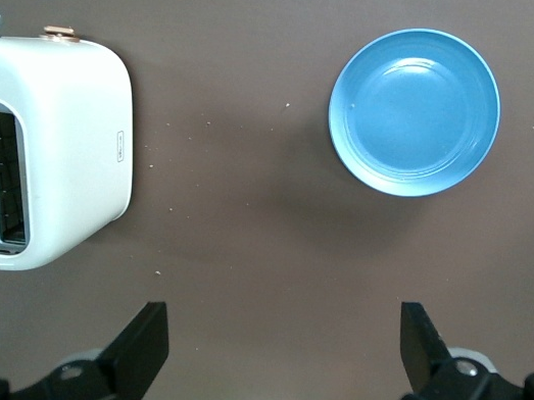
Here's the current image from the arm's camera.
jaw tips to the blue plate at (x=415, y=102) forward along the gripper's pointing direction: 32 cm
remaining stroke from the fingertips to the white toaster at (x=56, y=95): 20 cm
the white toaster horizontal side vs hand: Left
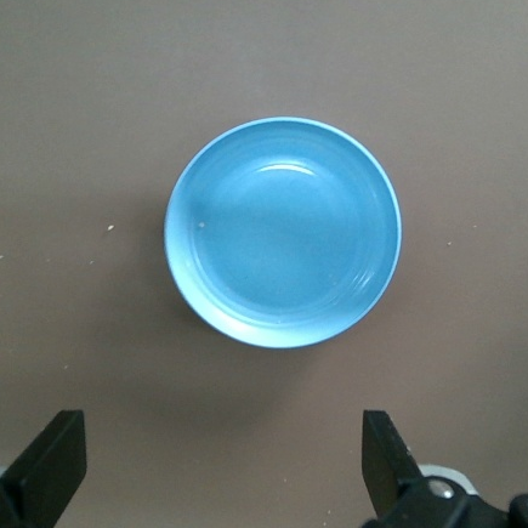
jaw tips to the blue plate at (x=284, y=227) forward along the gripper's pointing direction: 26 cm
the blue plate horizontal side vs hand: Right
